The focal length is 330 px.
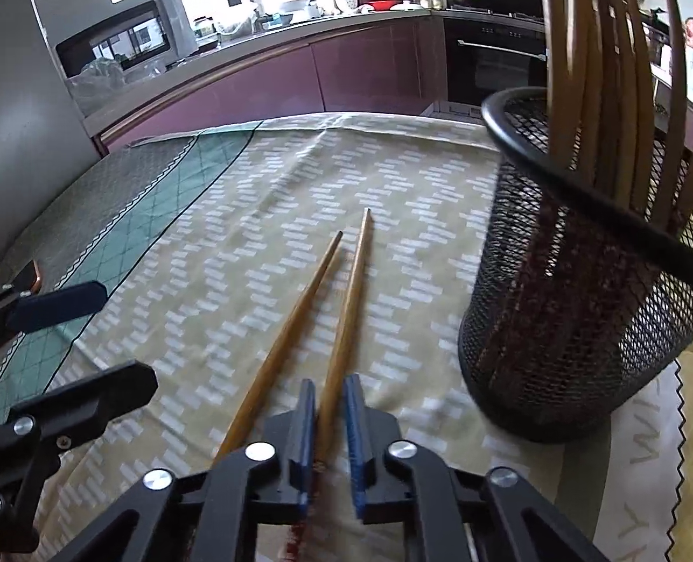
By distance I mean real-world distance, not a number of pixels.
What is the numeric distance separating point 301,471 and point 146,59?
93.8 cm

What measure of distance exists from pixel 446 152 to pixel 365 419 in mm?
215

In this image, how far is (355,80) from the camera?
1.177 m

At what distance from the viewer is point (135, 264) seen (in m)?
0.209

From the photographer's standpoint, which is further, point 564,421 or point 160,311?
point 160,311

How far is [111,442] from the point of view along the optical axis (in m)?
0.119

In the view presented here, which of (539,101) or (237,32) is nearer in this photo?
(539,101)

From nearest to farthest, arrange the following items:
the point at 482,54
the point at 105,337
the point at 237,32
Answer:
the point at 105,337, the point at 237,32, the point at 482,54

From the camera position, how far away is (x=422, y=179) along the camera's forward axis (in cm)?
22.3

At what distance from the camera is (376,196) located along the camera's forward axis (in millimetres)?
214

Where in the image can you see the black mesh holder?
[588, 323]

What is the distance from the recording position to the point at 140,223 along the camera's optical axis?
0.806 ft

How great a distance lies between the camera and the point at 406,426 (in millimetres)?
116

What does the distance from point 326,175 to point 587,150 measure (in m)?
0.188

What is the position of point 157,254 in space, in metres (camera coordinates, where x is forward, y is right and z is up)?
(0.211, -0.136, 0.022)

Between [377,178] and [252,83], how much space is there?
0.736 metres

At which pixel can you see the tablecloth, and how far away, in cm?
[238, 236], 20.6 cm

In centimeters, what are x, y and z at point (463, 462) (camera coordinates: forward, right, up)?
(10.2, 4.4, -6.5)

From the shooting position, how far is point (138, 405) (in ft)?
0.296
